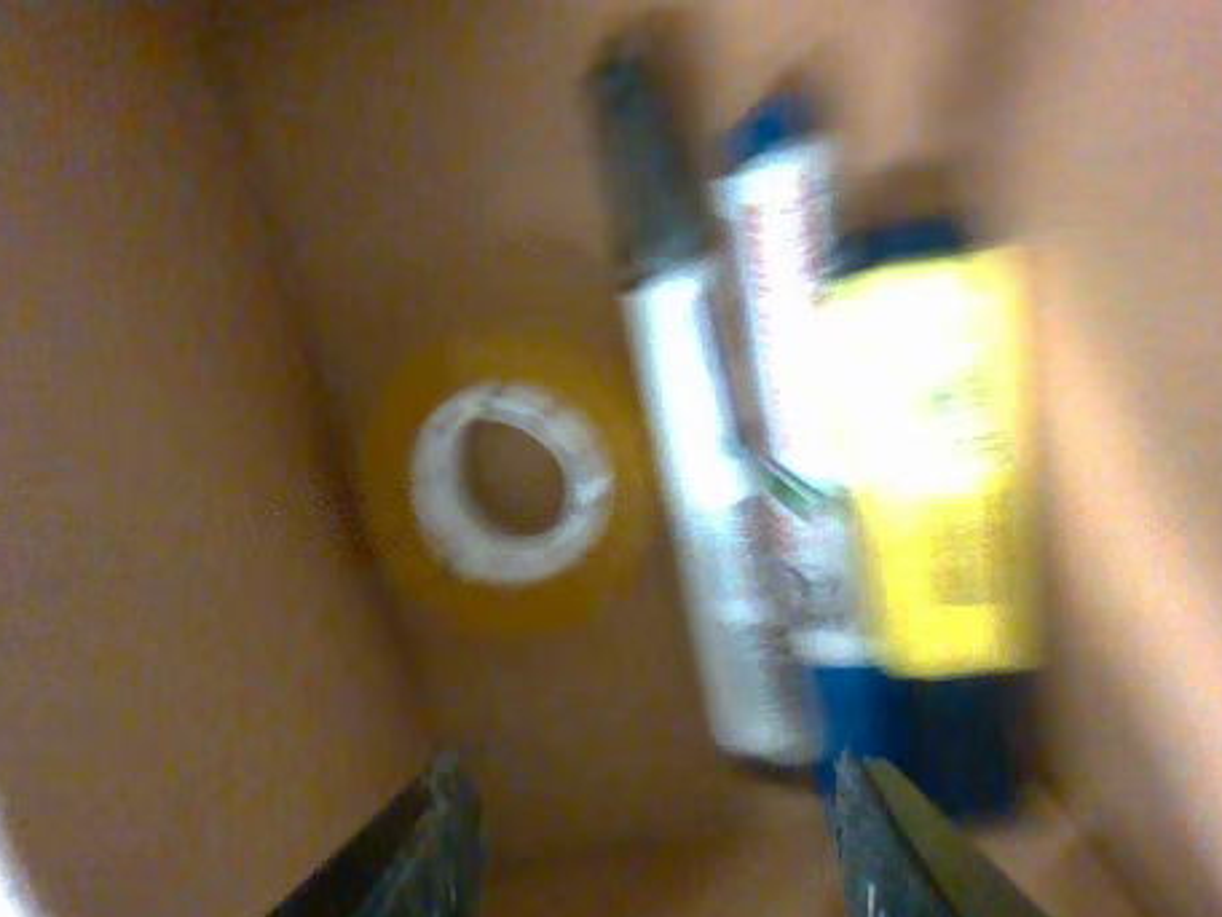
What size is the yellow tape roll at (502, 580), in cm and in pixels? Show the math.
True size ≈ 5.8 cm
Edge pixels: (494, 338), (515, 630)
Size in the image = √((515 − 494)² + (630 − 338)²) = 293 px
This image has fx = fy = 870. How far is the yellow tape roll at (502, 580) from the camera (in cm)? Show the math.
Distance from the camera = focal length × true size ÷ size in the image = 870 × 5.8 ÷ 293 = 17.2 cm
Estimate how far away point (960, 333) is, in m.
0.154
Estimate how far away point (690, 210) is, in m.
0.156
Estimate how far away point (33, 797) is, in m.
0.091
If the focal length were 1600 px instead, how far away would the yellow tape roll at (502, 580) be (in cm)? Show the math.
Distance from the camera = focal length × true size ÷ size in the image = 1600 × 5.8 ÷ 293 = 31.7 cm
